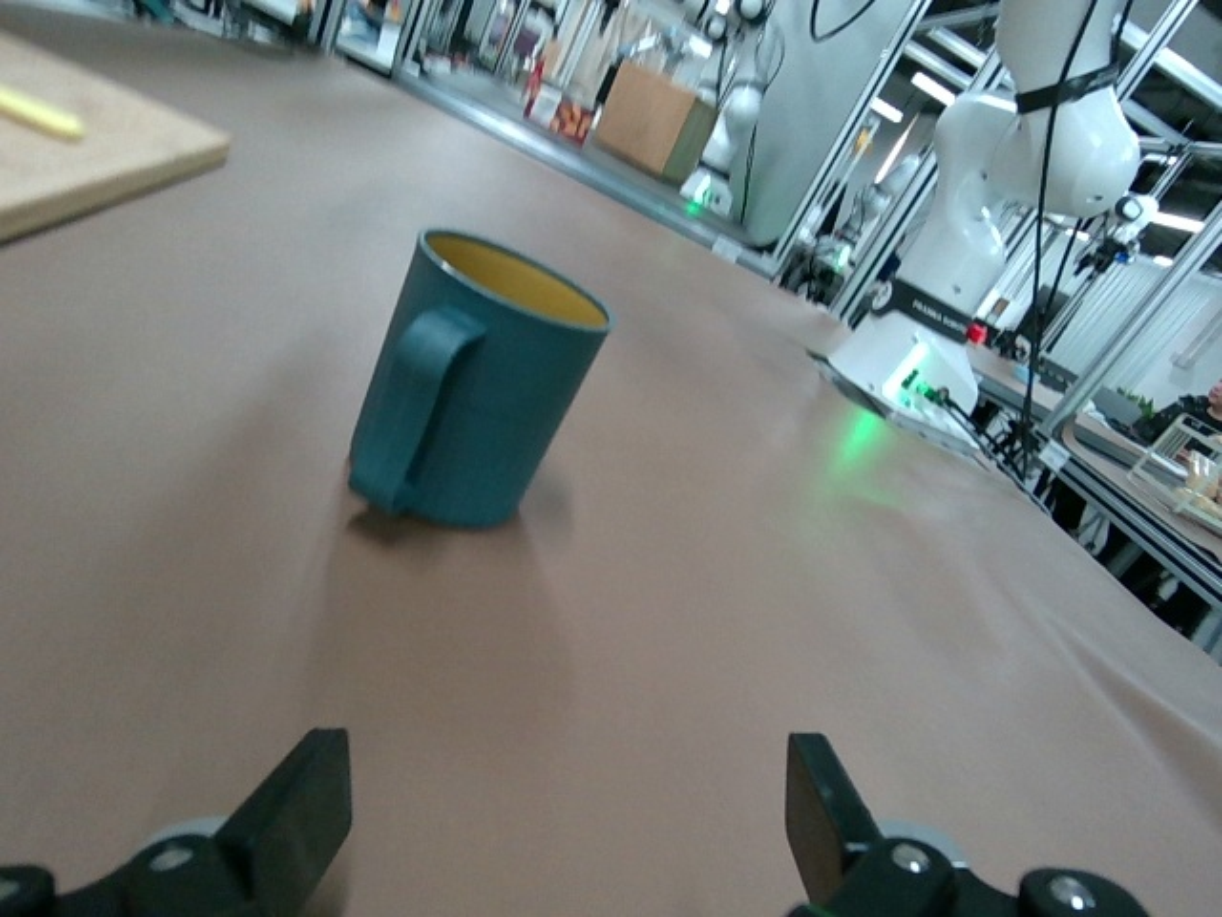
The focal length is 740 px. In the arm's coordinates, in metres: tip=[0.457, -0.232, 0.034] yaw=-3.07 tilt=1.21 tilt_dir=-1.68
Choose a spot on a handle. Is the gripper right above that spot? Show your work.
Handle: at (443, 333)
Where the gripper would land: (497, 862)
Offset right in the picture: about -0.066 m
Offset up in the picture: about 0.113 m
Picture right, in the arm's axes = (cos(yaw), sin(yaw)) = (cos(-3.07), sin(-3.07)) = (-0.997, -0.072)
Picture up, in the arm's axes = (-sin(yaw), cos(yaw)) = (0.072, -0.997)
Move = offset right * picture right + offset up * picture up = -0.066 * (-0.997, -0.072) + 0.113 * (0.072, -0.997) = (0.074, -0.108) m
Goal = tip + move = (0.457, -0.232) + (0.074, -0.108) = (0.531, -0.340) m
Length of the move = sqrt(0.074^2 + (-0.108)^2) = 0.131 m
Lined up (within 0.02 m)? 0.131 >= 0.02, so no
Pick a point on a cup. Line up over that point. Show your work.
Cup: at (489, 344)
Where the gripper would land: (497, 862)
Offset right in the picture: about -0.051 m
Offset up in the picture: about 0.124 m
Picture right, in the arm's axes = (cos(yaw), sin(yaw)) = (cos(-3.07), sin(-3.07)) = (-0.997, -0.072)
Picture up, in the arm's axes = (-sin(yaw), cos(yaw)) = (0.072, -0.997)
Move = offset right * picture right + offset up * picture up = -0.051 * (-0.997, -0.072) + 0.124 * (0.072, -0.997) = (0.060, -0.120) m
Goal = tip + move = (0.457, -0.232) + (0.060, -0.120) = (0.517, -0.352) m
Length of the move = sqrt(0.060^2 + (-0.120)^2) = 0.134 m
Lined up to begin with (within 0.02 m)? 0.134 >= 0.02, so no
